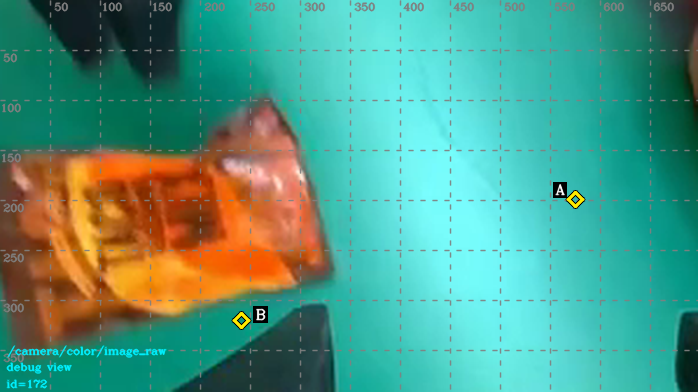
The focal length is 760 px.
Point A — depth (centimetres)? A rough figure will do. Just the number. 32
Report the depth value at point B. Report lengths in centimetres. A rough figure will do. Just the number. 31
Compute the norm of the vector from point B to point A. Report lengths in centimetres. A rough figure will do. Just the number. 15
